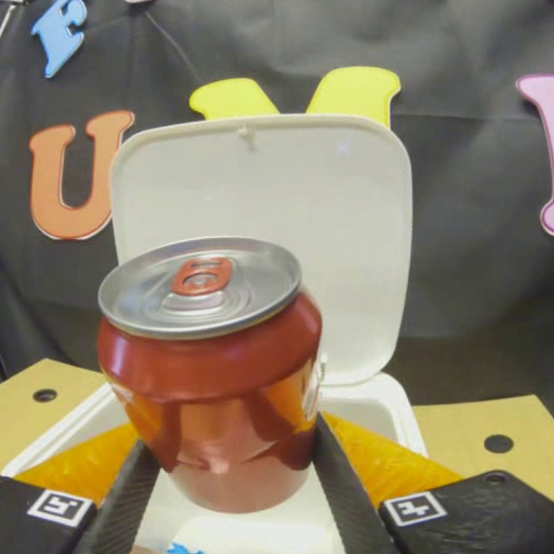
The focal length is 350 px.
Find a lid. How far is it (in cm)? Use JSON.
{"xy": [201, 289], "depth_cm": 8.7}
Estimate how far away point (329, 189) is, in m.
0.202
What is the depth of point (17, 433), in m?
0.485
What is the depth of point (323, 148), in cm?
19.5
